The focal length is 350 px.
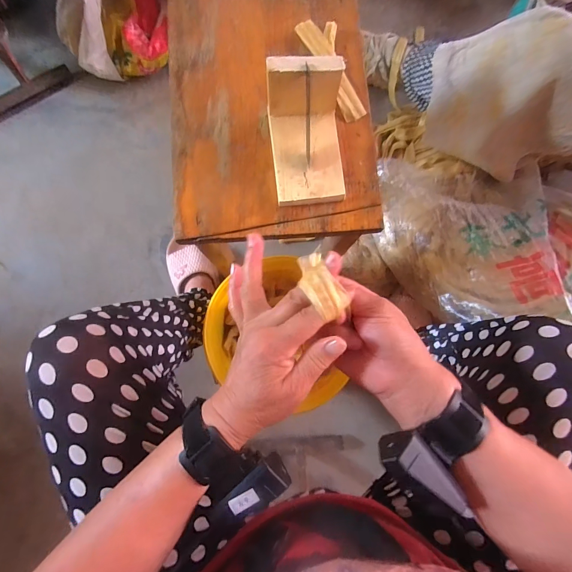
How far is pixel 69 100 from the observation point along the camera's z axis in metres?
0.89

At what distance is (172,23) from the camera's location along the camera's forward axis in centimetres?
43.0

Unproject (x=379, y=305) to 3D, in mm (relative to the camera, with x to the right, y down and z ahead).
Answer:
(78, 16, 290)

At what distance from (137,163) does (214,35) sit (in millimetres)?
493

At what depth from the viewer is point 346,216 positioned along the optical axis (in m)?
0.41

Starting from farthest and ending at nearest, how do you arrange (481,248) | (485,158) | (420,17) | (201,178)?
(420,17), (485,158), (481,248), (201,178)

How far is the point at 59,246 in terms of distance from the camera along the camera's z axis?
2.693 feet

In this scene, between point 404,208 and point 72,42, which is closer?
point 404,208

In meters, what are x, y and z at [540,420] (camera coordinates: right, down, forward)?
(0.245, 0.129, 0.333)

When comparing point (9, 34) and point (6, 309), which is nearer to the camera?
point (6, 309)

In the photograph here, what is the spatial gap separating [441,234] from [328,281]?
48.7 centimetres

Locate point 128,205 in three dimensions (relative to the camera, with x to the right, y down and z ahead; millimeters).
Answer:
(-376, -192, 825)

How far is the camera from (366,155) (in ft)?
1.35

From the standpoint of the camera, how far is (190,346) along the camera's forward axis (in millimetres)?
571

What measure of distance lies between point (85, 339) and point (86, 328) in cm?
1.2

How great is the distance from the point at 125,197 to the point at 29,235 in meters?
0.24

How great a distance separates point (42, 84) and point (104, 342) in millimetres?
879

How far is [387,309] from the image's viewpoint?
0.29 metres

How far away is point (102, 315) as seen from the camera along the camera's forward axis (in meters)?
0.40

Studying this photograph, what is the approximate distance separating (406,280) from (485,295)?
15.7 cm

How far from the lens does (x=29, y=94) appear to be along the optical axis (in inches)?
34.41

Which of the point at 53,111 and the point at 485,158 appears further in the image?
the point at 53,111

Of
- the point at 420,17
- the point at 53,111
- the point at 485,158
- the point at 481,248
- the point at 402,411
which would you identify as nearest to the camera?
the point at 402,411
